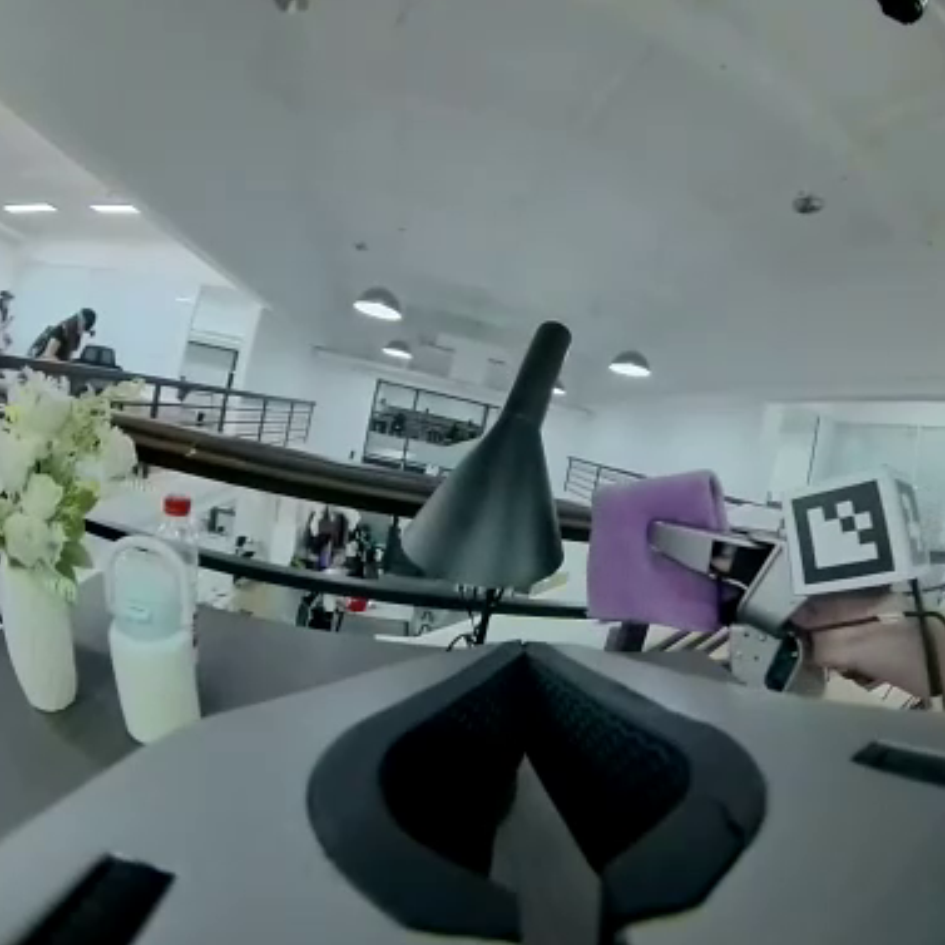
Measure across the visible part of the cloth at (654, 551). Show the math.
Actual size ≈ 12.4 cm
Opposite edges: (653, 622), (657, 476)
Size in pixels = √((657 - 653)² + (622 - 476)²) = 146 px
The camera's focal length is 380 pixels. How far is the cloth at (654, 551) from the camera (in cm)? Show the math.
Depth = focal length × actual size / size in pixels = 380 × 12.4 / 146 = 32.3 cm
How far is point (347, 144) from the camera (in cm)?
242.5
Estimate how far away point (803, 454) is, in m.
4.298
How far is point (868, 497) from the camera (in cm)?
16.4
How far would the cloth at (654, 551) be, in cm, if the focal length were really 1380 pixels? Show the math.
Depth = focal length × actual size / size in pixels = 1380 × 12.4 / 146 = 117.2 cm
